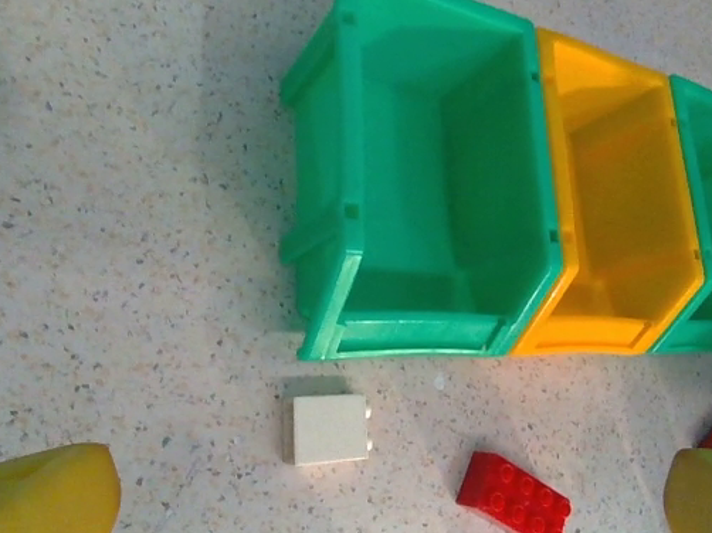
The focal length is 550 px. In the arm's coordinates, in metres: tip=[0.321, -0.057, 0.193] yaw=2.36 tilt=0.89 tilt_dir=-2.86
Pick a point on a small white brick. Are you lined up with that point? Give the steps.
Small white brick: pixel (329, 430)
Where the gripper would land if lowered straight down: (180, 444)
Gap right in the picture ≈ 0.065 m
Gap up in the picture ≈ 0.007 m
Picture right, in the arm's axes = (cos(yaw), sin(yaw)) = (cos(2.36), sin(2.36)) = (-0.710, 0.704)
Picture up, in the arm's axes = (-sin(yaw), cos(yaw)) = (-0.704, -0.710)
Move = gap right × picture right + gap up × picture up = 0.065 × (-0.710, 0.704) + 0.007 × (-0.704, -0.710) = (-0.051, 0.041) m
Goal = tip + move = (0.321, -0.057) + (-0.051, 0.041) = (0.270, -0.016) m
Distance to move = √((-0.051)² + 0.041²) = 0.065 m
Lined up (within 0.02 m)? 0.065 ≥ 0.02, so no
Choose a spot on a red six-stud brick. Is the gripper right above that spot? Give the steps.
Red six-stud brick: pixel (515, 499)
Where the gripper would land if lowered straight down: (180, 444)
Gap right in the picture ≈ 0.176 m
Gap up in the picture ≈ -0.030 m
Picture right, in the arm's axes = (cos(yaw), sin(yaw)) = (cos(2.36), sin(2.36)) = (-0.710, 0.704)
Picture up, in the arm's axes = (-sin(yaw), cos(yaw)) = (-0.704, -0.710)
Move = gap right × picture right + gap up × picture up = 0.176 × (-0.710, 0.704) + (-0.030) × (-0.704, -0.710) = (-0.104, 0.145) m
Goal = tip + move = (0.321, -0.057) + (-0.104, 0.145) = (0.217, 0.088) m
Distance to move = √((-0.104)² + 0.145²) = 0.178 m
Lined up (within 0.02 m)? 0.178 ≥ 0.02, so no
